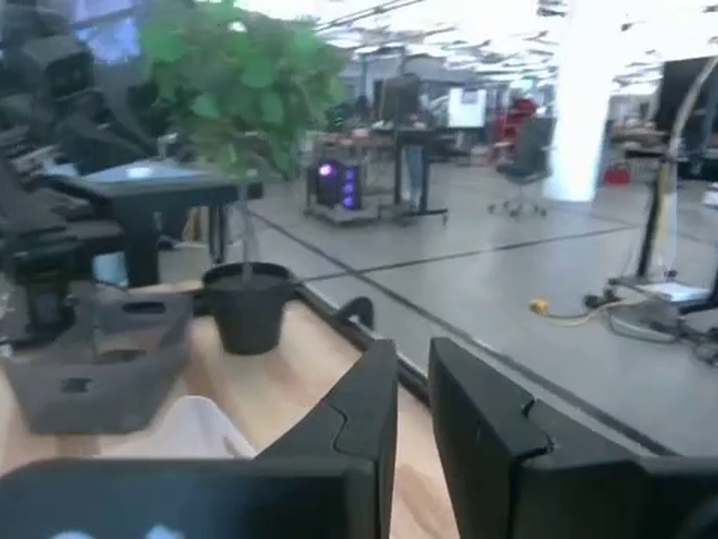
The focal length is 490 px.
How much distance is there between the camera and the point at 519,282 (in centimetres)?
360.4

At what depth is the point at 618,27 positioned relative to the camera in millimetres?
4693

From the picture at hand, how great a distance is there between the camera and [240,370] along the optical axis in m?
0.603

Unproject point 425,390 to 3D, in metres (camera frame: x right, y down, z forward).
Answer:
(0.075, 0.135, 0.547)

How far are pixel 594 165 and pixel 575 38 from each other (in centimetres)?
129.0

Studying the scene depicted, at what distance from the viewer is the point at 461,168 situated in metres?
5.582

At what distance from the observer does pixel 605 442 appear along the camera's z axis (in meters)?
0.061

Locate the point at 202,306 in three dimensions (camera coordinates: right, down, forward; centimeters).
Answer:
(-24.4, 5.7, 76.6)

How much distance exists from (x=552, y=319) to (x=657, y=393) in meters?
0.827

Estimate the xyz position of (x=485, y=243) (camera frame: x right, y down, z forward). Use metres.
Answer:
(1.176, -0.243, 4.517)

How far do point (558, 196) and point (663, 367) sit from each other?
10.522 ft

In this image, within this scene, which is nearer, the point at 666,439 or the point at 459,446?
the point at 459,446

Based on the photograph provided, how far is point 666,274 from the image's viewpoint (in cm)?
343.3

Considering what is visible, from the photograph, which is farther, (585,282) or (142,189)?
(585,282)

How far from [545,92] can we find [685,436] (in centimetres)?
413.2

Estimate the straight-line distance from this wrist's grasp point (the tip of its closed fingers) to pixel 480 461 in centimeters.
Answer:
3.7

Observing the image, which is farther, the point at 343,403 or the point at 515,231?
the point at 515,231

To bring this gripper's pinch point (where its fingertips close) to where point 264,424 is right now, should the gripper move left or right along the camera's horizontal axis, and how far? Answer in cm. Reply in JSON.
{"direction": "left", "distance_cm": 11.0}

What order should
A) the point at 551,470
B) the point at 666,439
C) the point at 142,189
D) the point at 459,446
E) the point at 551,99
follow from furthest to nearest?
the point at 551,99
the point at 666,439
the point at 142,189
the point at 459,446
the point at 551,470

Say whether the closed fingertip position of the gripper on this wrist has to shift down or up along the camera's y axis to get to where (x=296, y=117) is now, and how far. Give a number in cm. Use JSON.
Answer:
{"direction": "up", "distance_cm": 18.4}

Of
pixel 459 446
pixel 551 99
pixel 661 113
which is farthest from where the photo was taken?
pixel 551 99

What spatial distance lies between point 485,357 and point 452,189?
3.480 m

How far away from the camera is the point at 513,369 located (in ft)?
7.994

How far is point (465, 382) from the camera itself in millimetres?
82

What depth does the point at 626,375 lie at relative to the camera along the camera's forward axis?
92.91 inches

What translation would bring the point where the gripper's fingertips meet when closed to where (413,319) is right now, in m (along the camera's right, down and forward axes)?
(0.321, 0.285, 2.856)

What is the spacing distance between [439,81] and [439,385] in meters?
5.445
